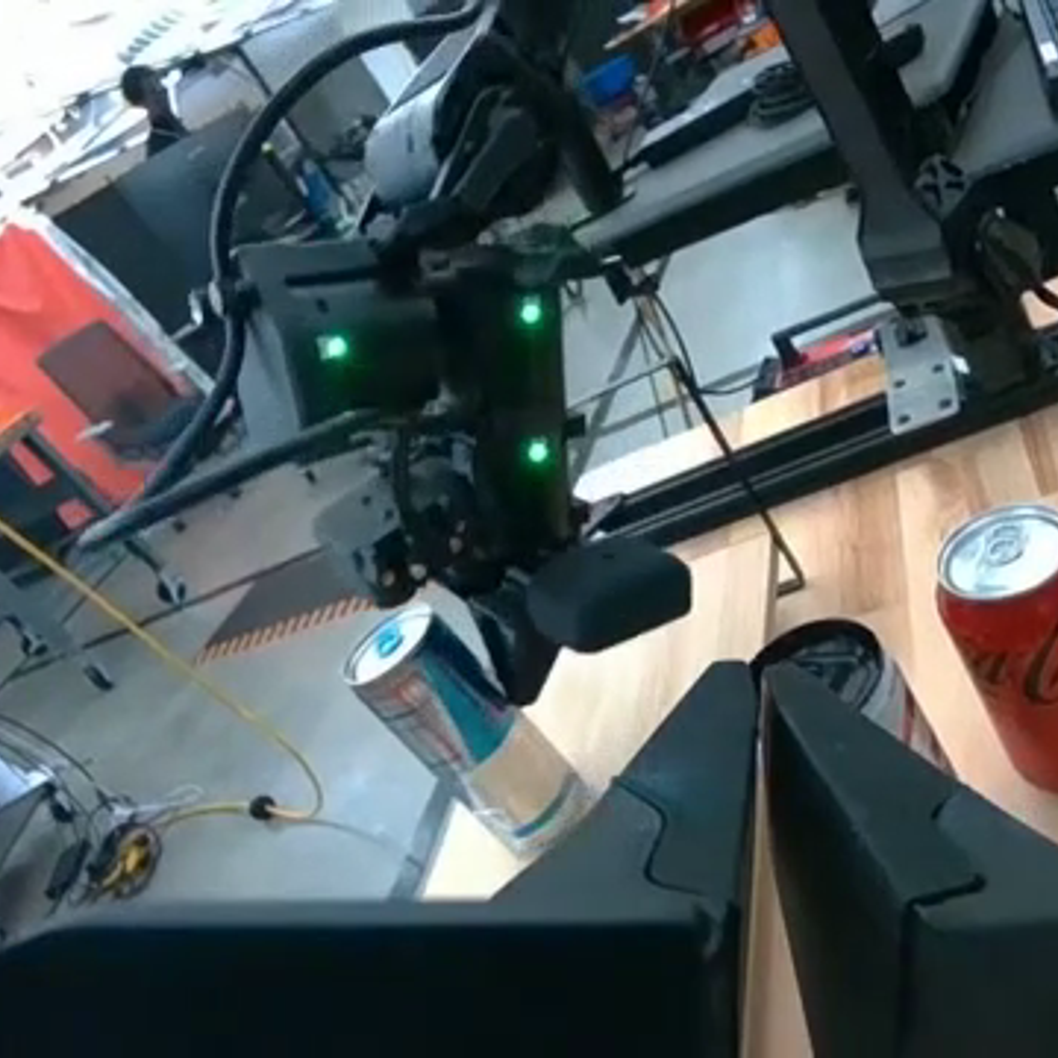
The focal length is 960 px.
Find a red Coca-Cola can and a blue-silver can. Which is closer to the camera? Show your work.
Red Coca-Cola can: pixel (1024, 589), depth ≈ 35.1 cm
Blue-silver can: pixel (421, 686), depth ≈ 43.9 cm
Compare the depths: 35.1 < 43.9
Answer: red Coca-Cola can
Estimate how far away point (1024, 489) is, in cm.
59.0
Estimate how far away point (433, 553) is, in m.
0.378
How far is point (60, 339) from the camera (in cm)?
474.5
